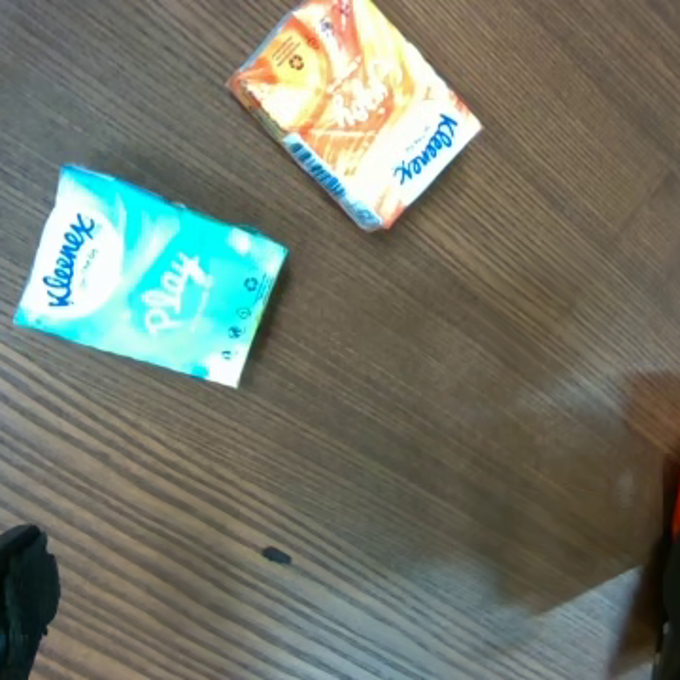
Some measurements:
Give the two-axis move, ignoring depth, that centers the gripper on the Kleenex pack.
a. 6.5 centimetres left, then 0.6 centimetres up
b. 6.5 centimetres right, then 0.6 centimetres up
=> a
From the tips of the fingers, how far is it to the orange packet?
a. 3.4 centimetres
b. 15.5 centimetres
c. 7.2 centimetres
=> b
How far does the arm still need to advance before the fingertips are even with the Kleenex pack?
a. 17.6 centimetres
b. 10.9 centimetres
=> b
